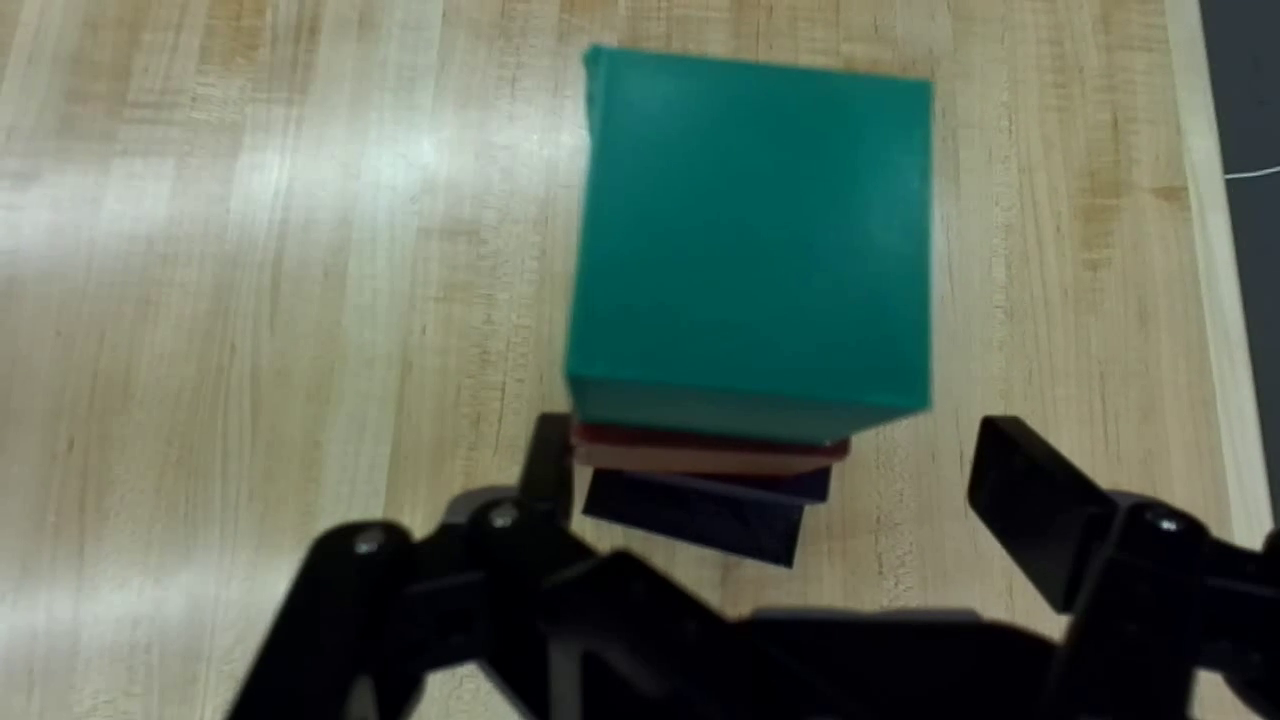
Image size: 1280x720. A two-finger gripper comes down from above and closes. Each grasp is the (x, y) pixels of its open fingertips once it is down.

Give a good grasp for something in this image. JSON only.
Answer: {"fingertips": [[466, 321], [952, 228]]}

